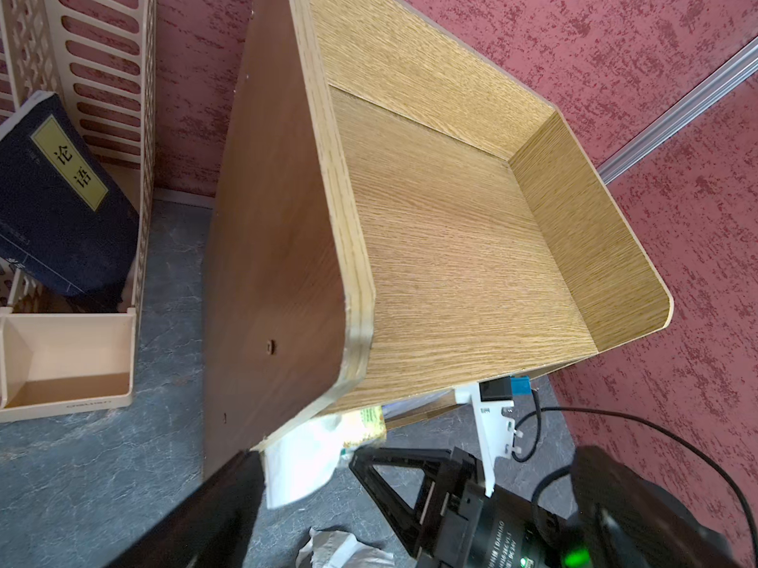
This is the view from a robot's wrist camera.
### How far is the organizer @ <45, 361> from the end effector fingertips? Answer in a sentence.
The separation between the fingertips and the organizer @ <45, 361> measures 0.442 m.

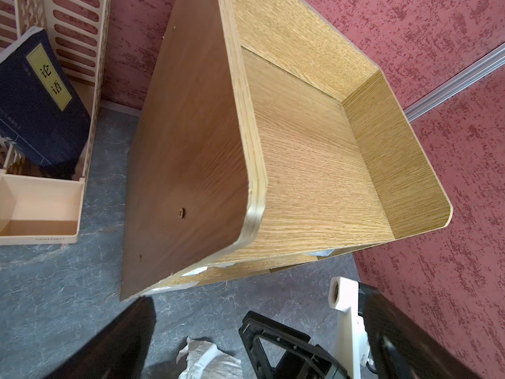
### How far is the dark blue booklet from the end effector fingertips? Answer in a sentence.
The separation between the fingertips and the dark blue booklet measures 0.391 m.

